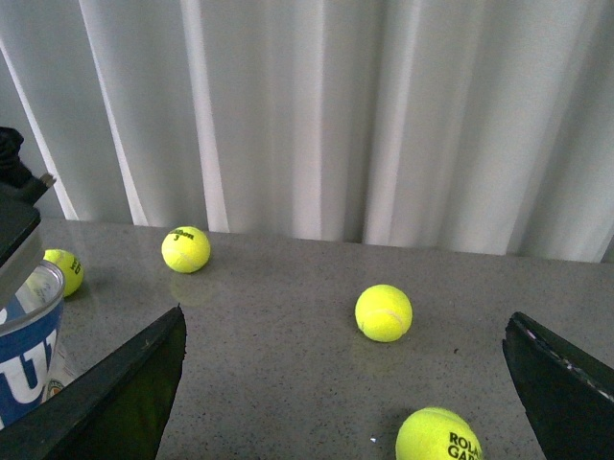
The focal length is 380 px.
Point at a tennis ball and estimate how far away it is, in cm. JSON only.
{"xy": [385, 315], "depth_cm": 44.1}
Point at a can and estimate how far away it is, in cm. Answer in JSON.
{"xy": [31, 318], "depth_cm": 20.6}
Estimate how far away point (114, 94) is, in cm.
56.1
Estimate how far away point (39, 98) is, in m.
0.58
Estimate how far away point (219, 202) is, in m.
0.66
